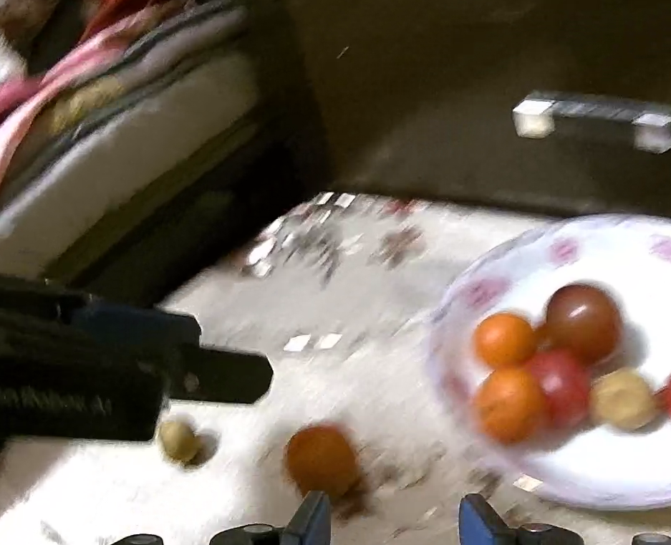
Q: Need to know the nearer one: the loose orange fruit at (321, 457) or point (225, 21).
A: the loose orange fruit at (321, 457)
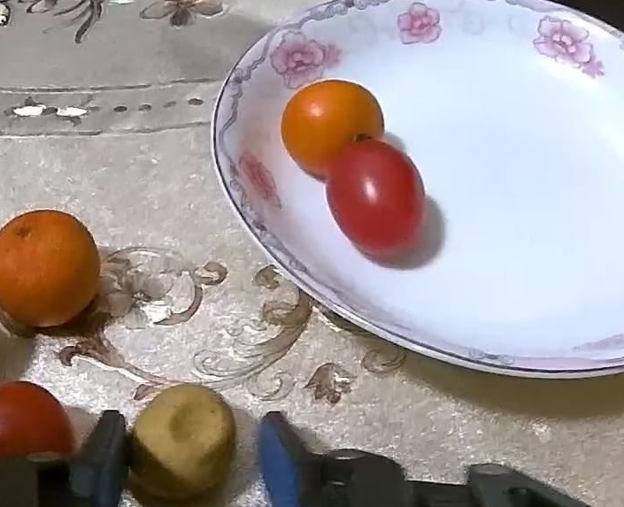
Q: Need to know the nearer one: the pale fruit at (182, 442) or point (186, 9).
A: the pale fruit at (182, 442)
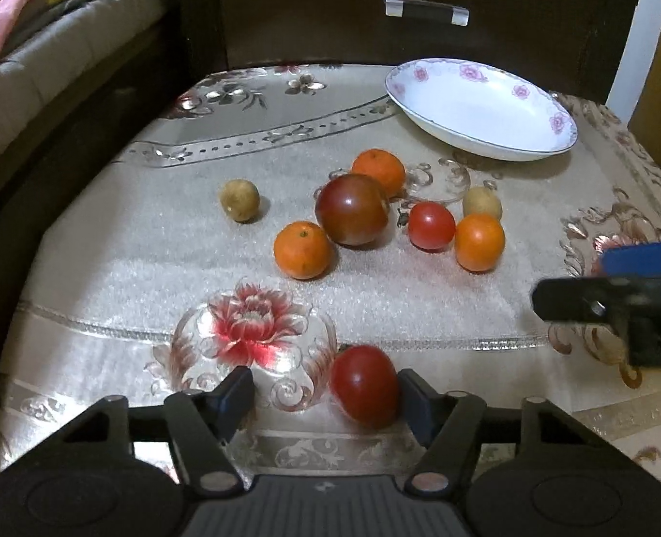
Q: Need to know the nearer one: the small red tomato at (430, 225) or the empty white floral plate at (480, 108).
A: the small red tomato
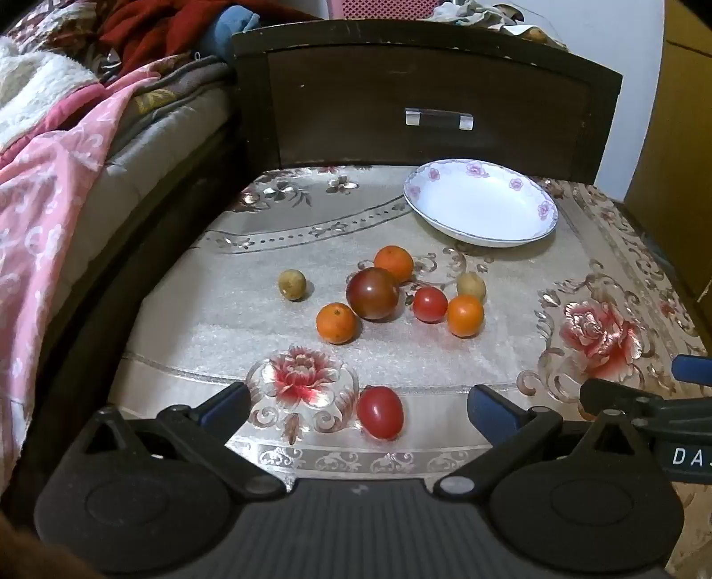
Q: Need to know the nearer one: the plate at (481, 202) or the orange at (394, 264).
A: the orange
